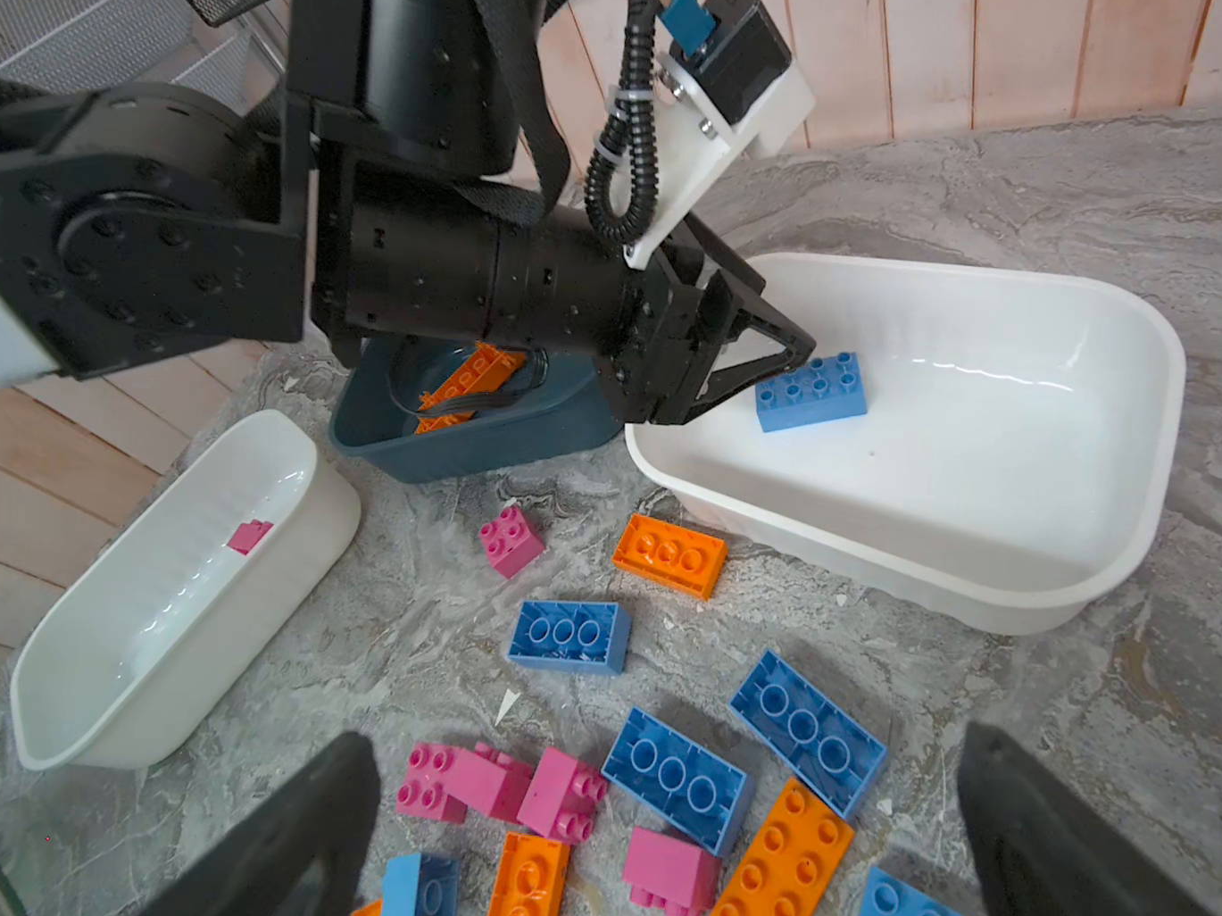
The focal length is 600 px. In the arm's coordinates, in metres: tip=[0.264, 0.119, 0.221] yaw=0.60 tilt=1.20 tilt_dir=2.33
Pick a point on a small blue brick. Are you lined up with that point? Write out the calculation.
Small blue brick: at (819, 741)
Spot straight below the gripper: (846, 884)
Offset right in the picture ≈ 0.000 m
Offset up in the picture ≈ 0.046 m
Picture right, in the arm's axes = (cos(yaw), sin(yaw)) = (cos(0.60), sin(0.60)) = (0.825, 0.565)
Picture up, in the arm's axes = (-sin(yaw), cos(yaw)) = (-0.565, 0.825)
Move = offset right × picture right + offset up × picture up = 0.000 × (0.825, 0.565) + 0.046 × (-0.565, 0.825) = (-0.026, 0.038) m
Goal = tip + move = (0.264, 0.119) + (-0.026, 0.038) = (0.238, 0.157) m
Distance to move = √((-0.026)² + 0.038²) = 0.046 m
Lined up (within 0.02 m)? 0.046 ≥ 0.02, so no
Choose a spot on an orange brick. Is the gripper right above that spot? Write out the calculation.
Orange brick: at (784, 875)
Spot straight below the gripper: (846, 884)
Offset right in the picture ≈ -0.024 m
Offset up in the picture ≈ 0.003 m
Picture right, in the arm's axes = (cos(yaw), sin(yaw)) = (cos(0.60), sin(0.60)) = (0.825, 0.565)
Picture up, in the arm's axes = (-sin(yaw), cos(yaw)) = (-0.565, 0.825)
Move = offset right × picture right + offset up × picture up = -0.024 × (0.825, 0.565) + 0.003 × (-0.565, 0.825) = (-0.021, -0.011) m
Goal = tip + move = (0.264, 0.119) + (-0.021, -0.011) = (0.243, 0.108) m
Distance to move = √((-0.021)² + (-0.011)²) = 0.024 m
Lined up (within 0.02 m)? 0.024 ≥ 0.02, so no
